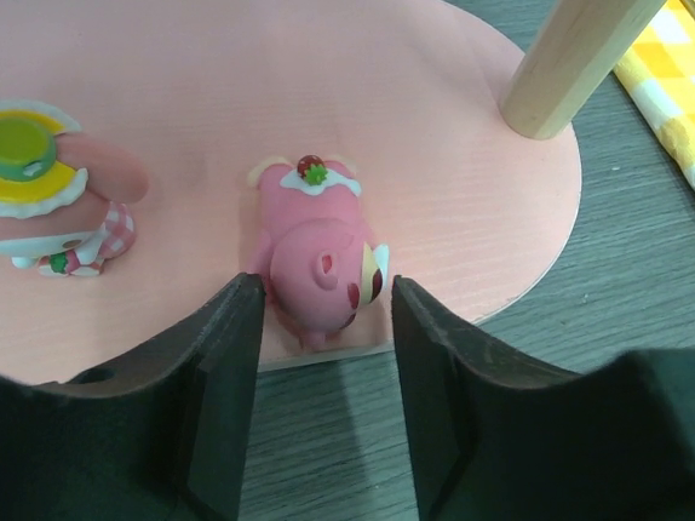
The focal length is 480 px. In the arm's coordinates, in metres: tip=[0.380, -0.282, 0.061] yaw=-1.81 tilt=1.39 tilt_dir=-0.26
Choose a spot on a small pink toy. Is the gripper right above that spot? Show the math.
Small pink toy: at (41, 193)
Spot straight below the gripper: (326, 291)
Offset right in the image ≈ -0.073 m
Offset up in the image ≈ 0.007 m
Image right, in the arm's axes = (cos(yaw), sin(yaw)) = (cos(-1.81), sin(-1.81)) = (-0.237, -0.972)
Image up, in the arm's axes = (-sin(yaw), cos(yaw)) = (0.972, -0.237)
Move = offset right × image right + offset up × image up = -0.073 × (-0.237, -0.972) + 0.007 × (0.972, -0.237) = (0.024, 0.069) m
Target = tip + move = (0.380, -0.282) + (0.024, 0.069) = (0.404, -0.213) m
Distance to move = √(0.024² + 0.069²) = 0.073 m
Lined up (within 0.02 m)? 0.073 ≥ 0.02, so no
